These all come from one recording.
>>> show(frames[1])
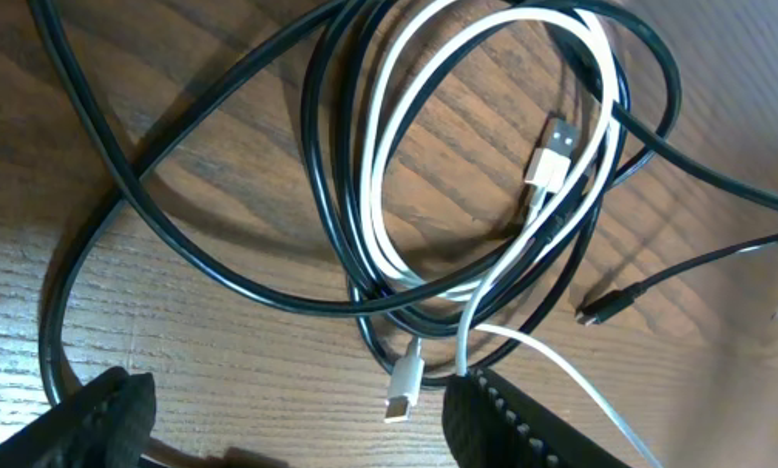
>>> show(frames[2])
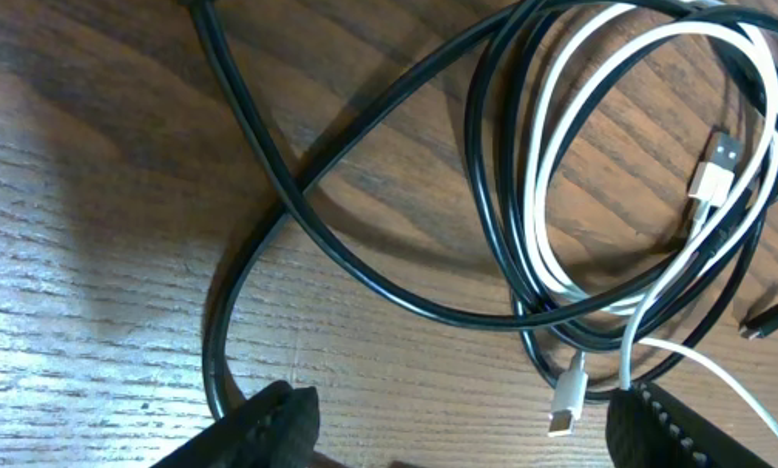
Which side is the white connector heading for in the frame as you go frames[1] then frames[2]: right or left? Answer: right
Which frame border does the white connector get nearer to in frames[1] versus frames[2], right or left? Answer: left
